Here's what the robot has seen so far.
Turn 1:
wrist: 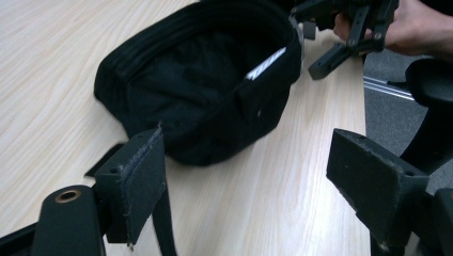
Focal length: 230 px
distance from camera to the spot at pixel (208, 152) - 17.8cm
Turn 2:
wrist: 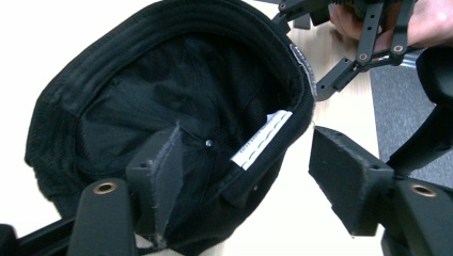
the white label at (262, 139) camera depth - 11.5cm
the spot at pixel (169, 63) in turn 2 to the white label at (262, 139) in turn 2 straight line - 15.5cm
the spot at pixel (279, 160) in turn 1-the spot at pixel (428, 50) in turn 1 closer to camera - The spot at pixel (279, 160) in turn 1
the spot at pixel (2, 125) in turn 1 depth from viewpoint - 24.0cm
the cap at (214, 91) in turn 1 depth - 27.7cm
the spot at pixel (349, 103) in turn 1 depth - 29.2cm
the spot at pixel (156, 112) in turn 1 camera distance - 26.0cm
